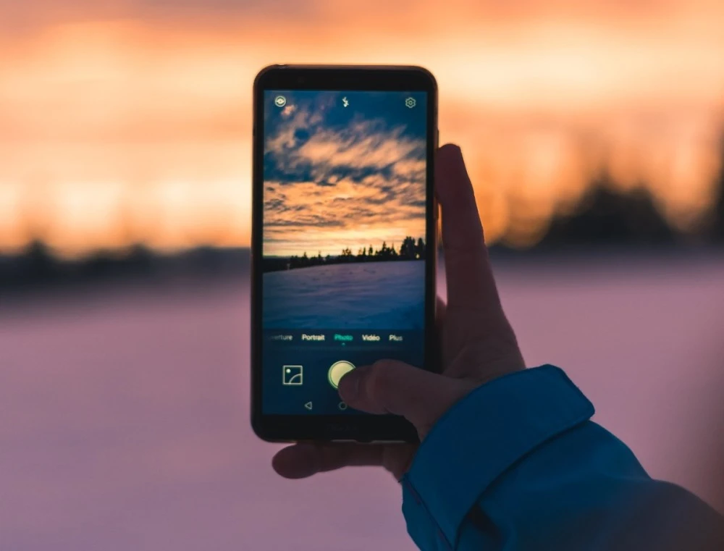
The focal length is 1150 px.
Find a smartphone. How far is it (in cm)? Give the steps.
Pixel: (340, 242)
Edge pixels: (323, 439), (355, 68)
Apparent size = sqrt((355 - 323)^2 + (439 - 68)^2) = 372 px
Physical size: about 15.3 cm
Distance = focal length * physical size / apparent size = 1150 * 15.3 / 372 = 47.3 cm
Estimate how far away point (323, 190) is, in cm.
47.4
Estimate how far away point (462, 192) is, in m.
0.457
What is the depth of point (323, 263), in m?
0.474
